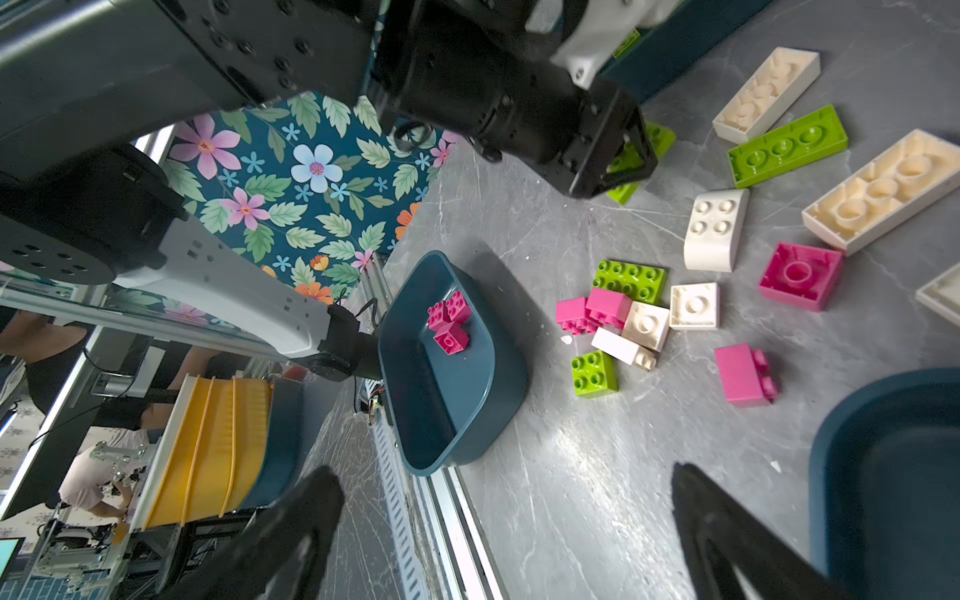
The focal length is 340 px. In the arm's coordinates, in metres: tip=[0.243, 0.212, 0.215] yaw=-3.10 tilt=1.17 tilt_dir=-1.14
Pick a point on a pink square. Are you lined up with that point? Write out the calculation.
Pink square: at (801, 276)
Going straight down, the gripper lands at: (705, 495)
Gap right in the image ≈ 0.096 m
Gap up in the image ≈ 0.110 m
Image right, in the arm's axes = (cos(yaw), sin(yaw)) = (cos(-3.10), sin(-3.10)) = (-0.999, -0.042)
Image up, in the arm's axes = (-sin(yaw), cos(yaw)) = (0.042, -0.999)
Move = gap right * image right + gap up * image up = 0.096 * (-0.999, -0.042) + 0.110 * (0.042, -0.999) = (-0.091, -0.114) m
Goal = tip + move = (0.243, 0.212) + (-0.091, -0.114) = (0.152, 0.098) m
Length of the move = sqrt((-0.091)^2 + (-0.114)^2) = 0.146 m
Lined up (within 0.02 m)? 0.146 >= 0.02, so no
